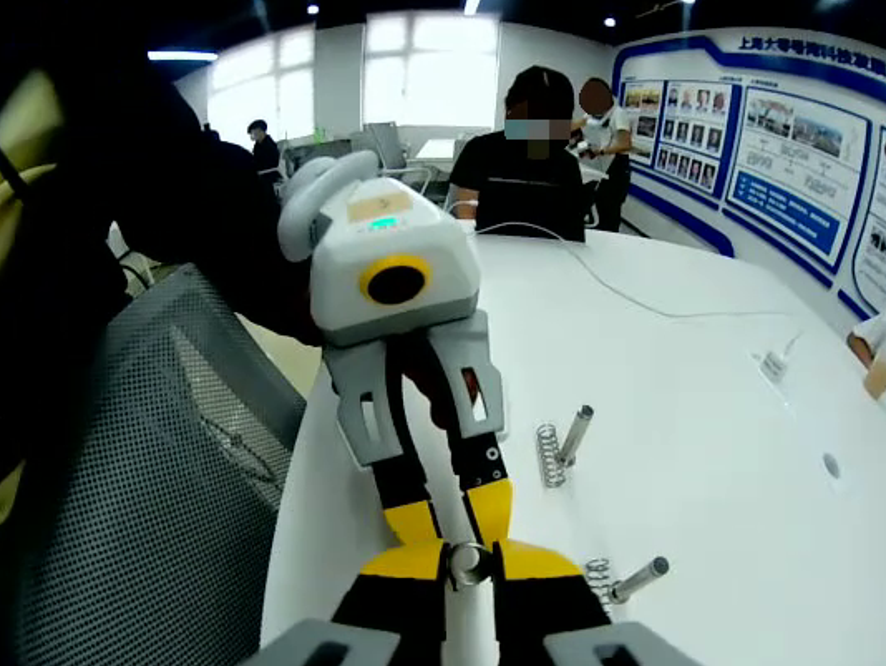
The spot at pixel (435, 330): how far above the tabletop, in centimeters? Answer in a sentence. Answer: The spot at pixel (435, 330) is 12.6 cm above the tabletop.
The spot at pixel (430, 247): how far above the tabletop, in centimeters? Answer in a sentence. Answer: The spot at pixel (430, 247) is 17.7 cm above the tabletop.
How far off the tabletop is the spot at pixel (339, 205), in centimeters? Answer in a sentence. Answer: Measured up from the tabletop, the spot at pixel (339, 205) is at 19.1 cm.
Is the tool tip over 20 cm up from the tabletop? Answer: no
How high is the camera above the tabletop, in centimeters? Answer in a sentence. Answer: The lens's height over the tabletop is 22.4 cm.
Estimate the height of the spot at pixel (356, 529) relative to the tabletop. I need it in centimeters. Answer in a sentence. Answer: Measured up from the tabletop, the spot at pixel (356, 529) is at 0.0 cm.
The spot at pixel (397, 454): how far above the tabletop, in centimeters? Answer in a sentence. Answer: The spot at pixel (397, 454) is 9.5 cm above the tabletop.
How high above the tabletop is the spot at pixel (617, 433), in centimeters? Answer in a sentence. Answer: Relative to the tabletop, the height of the spot at pixel (617, 433) is 0.0 cm.
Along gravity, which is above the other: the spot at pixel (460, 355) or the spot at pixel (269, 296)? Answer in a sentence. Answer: Of the spot at pixel (460, 355) and the spot at pixel (269, 296), the spot at pixel (460, 355) is higher.
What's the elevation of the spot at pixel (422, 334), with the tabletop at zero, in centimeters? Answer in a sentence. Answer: Relative to the tabletop, the height of the spot at pixel (422, 334) is 12.4 cm.
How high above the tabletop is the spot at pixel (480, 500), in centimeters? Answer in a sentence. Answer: Relative to the tabletop, the height of the spot at pixel (480, 500) is 8.4 cm.
